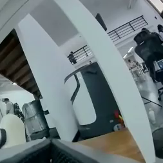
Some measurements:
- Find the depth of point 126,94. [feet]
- 2.9 ft.
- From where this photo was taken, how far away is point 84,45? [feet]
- 22.5 ft.
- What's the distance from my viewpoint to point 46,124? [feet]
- 7.0 ft.
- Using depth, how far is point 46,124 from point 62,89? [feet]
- 3.4 ft.
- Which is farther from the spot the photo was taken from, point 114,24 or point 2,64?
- Point 114,24.
